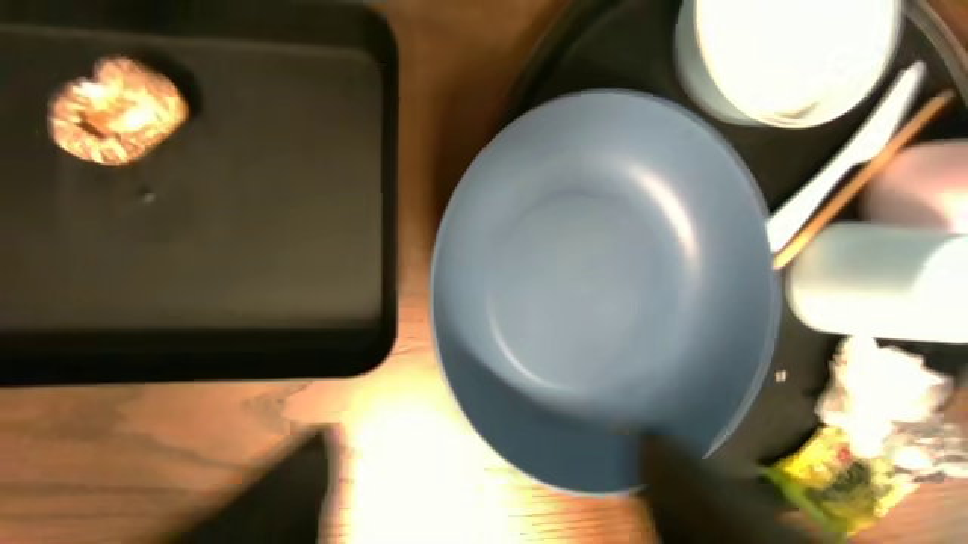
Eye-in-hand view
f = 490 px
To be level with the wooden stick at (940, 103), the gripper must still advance 27 cm.
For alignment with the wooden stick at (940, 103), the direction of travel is right.
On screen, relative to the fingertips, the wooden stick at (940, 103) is higher.
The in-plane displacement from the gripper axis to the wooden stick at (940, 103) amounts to 30 cm to the right and 3 cm up.
